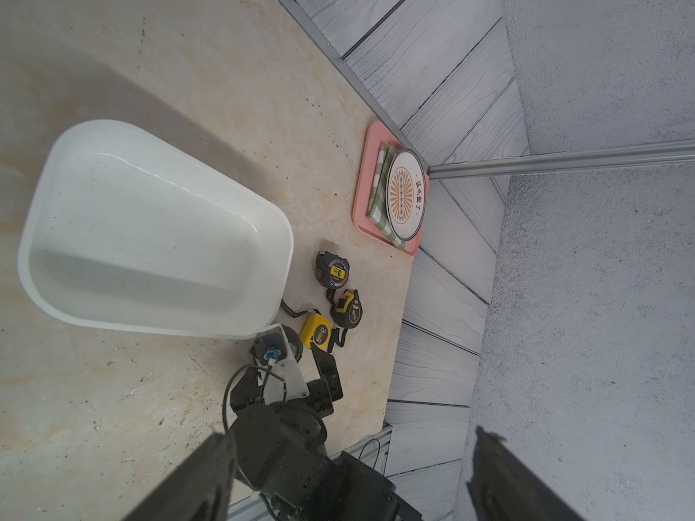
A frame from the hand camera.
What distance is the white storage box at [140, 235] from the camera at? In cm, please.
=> 31.4 cm
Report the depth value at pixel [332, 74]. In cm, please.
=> 53.3 cm
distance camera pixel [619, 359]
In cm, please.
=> 58.8 cm
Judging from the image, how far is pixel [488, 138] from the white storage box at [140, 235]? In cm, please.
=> 72.4 cm
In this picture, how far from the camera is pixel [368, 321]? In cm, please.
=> 70.8 cm
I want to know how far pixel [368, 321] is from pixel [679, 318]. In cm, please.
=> 59.3 cm
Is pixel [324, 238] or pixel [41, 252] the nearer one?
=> Pixel [41, 252]
